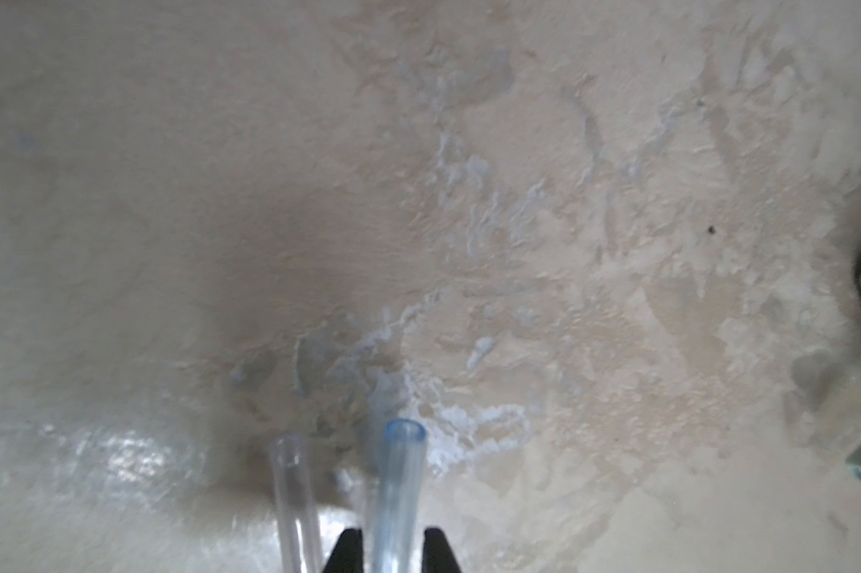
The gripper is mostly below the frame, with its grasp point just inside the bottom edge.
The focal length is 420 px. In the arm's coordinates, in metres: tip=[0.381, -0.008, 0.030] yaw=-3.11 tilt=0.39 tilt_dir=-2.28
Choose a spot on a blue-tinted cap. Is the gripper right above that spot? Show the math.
Blue-tinted cap: pixel (398, 488)
Going straight down, the gripper lands at: (385, 518)
Offset right in the image: about 0.004 m
Offset up in the image: about 0.007 m
Image right, in the arm's axes = (cos(yaw), sin(yaw)) = (cos(-3.11), sin(-3.11)) = (-1.000, -0.032)
Image up, in the arm's axes = (-sin(yaw), cos(yaw)) = (0.032, -1.000)
Move = offset right * image right + offset up * image up = 0.004 * (-1.000, -0.032) + 0.007 * (0.032, -1.000) = (-0.004, -0.007) m
New position = tip + move = (0.381, -0.008) + (-0.004, -0.007) = (0.377, -0.015) m
Distance to move = sqrt((-0.004)^2 + (-0.007)^2) = 0.008 m
Lined up (within 0.02 m)? 0.008 < 0.02, so yes
